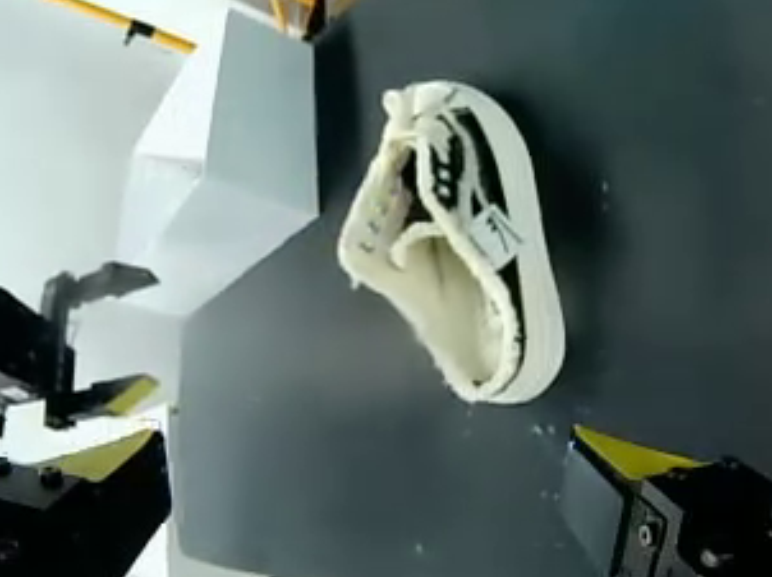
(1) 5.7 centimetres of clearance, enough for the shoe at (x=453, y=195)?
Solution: No
